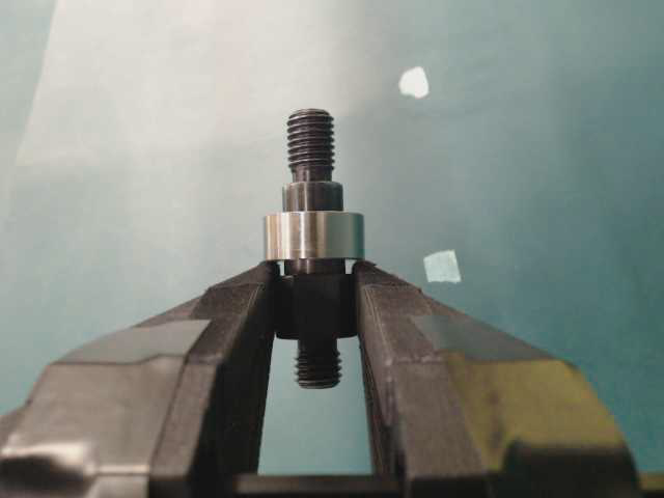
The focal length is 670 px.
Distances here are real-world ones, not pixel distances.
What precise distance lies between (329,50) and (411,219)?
0.093 m

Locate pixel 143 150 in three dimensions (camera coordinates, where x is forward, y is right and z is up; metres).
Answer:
(0.299, -0.082, 0.048)

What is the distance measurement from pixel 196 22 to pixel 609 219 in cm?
20.8

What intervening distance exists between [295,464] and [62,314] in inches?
4.51

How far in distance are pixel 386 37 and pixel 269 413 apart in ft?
0.548

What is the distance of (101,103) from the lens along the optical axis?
31.6 centimetres

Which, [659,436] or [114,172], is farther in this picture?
[114,172]

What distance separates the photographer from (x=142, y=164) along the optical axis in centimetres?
29.6

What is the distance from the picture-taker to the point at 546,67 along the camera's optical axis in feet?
0.879

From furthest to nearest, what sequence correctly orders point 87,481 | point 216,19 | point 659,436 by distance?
point 216,19, point 659,436, point 87,481

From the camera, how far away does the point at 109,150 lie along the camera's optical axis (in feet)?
0.994

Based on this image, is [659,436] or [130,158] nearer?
[659,436]

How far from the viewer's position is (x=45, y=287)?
10.82 inches

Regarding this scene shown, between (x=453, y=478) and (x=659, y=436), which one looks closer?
(x=453, y=478)

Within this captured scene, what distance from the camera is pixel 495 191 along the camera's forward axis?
0.252 meters

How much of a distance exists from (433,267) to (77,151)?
0.173m

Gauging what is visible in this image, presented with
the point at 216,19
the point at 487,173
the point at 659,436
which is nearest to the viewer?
the point at 659,436

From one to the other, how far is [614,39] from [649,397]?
0.466 ft

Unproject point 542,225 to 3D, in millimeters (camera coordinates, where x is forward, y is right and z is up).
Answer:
(242, 77, 12)

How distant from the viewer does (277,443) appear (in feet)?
0.736

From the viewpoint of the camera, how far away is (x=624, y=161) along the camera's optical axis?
0.810ft

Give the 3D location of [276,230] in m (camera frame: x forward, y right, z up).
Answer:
(0.158, -0.012, 0.007)

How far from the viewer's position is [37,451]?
67 millimetres
